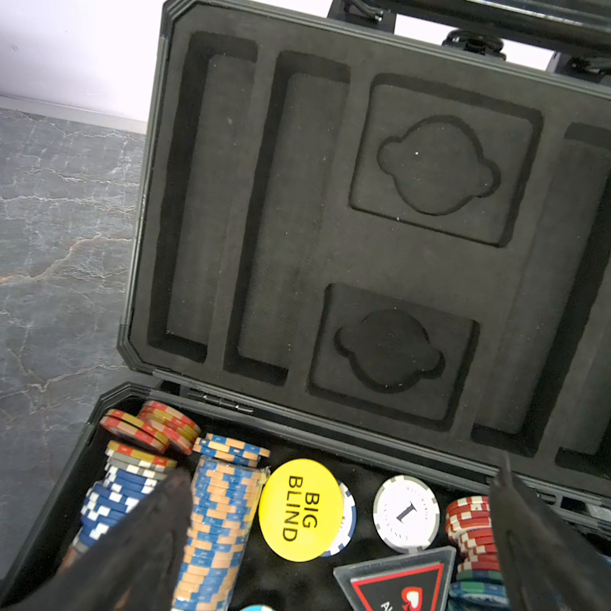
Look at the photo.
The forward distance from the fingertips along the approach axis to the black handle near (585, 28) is 11 cm.
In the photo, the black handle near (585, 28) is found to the right of the gripper.
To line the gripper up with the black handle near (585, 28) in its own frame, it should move 10 cm to the right and 12 cm up.
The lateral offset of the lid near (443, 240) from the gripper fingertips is 5 cm to the right.
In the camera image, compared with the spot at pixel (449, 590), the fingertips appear higher.
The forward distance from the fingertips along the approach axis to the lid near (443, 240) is 11 cm.
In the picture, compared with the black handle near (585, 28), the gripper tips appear lower.
